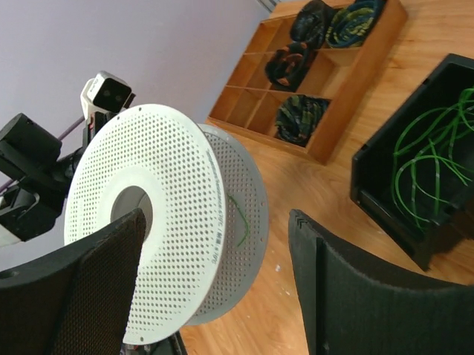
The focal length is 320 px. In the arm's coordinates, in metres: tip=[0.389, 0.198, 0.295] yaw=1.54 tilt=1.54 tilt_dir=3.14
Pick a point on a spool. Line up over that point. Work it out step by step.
Spool: at (164, 222)
Where the gripper would land: (433, 321)
Gap right in the picture ≈ -0.093 m
Gap up in the picture ≈ 0.047 m
Picture right, in the arm's axes = (cos(yaw), sin(yaw)) = (cos(1.54), sin(1.54)) = (0.031, 1.000)
Picture up, in the arm's axes = (-sin(yaw), cos(yaw)) = (-1.000, 0.031)
Move = gap right × picture right + gap up × picture up = -0.093 × (0.031, 1.000) + 0.047 × (-1.000, 0.031) = (-0.050, -0.092) m
Target = tip + move = (0.389, 0.198) + (-0.050, -0.092) = (0.339, 0.106) m
Length of the move = √((-0.050)² + (-0.092)²) = 0.105 m
Lined up already (within 0.02 m)? 0.105 ≥ 0.02, so no
